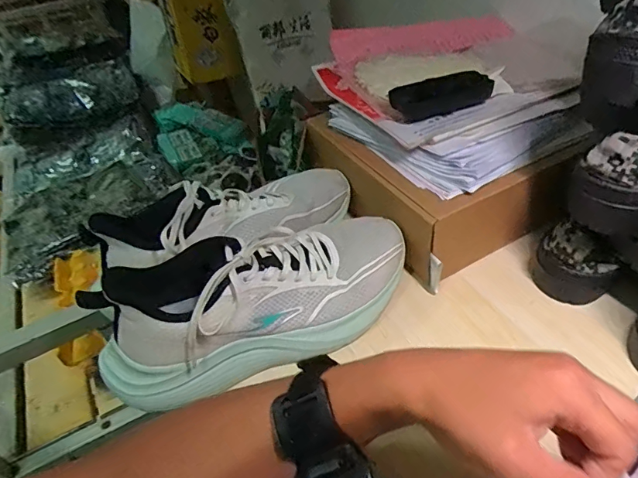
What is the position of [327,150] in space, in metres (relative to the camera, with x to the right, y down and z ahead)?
(0.011, -0.108, 0.548)

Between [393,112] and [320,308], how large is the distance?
23.7 centimetres

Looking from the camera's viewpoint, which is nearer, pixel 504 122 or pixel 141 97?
pixel 504 122

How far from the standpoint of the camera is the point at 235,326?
359mm

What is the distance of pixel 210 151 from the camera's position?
135.1 cm

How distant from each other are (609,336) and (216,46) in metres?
1.141

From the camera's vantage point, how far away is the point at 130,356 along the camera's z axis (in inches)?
14.07

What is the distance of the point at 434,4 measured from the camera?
1.149 meters

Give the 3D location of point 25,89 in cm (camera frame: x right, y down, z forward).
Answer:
(-97.9, -50.4, 159.8)

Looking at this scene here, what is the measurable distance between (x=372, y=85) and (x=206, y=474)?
44.4 cm

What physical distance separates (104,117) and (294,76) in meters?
0.688

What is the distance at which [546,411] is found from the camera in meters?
0.210

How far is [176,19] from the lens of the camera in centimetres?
106.2

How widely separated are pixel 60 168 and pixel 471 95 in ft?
4.198

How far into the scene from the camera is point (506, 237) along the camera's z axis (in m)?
0.477

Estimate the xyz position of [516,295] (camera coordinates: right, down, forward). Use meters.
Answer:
(0.197, 0.057, 0.431)

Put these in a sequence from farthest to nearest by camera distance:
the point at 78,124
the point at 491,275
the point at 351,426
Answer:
the point at 78,124 > the point at 491,275 > the point at 351,426

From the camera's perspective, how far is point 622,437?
0.663 feet

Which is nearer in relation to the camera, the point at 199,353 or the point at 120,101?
the point at 199,353

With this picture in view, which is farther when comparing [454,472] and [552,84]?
[552,84]

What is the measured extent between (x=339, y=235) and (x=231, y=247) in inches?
4.15

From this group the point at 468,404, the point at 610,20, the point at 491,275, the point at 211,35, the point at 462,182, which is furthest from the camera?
the point at 211,35

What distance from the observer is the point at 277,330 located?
38.1 centimetres
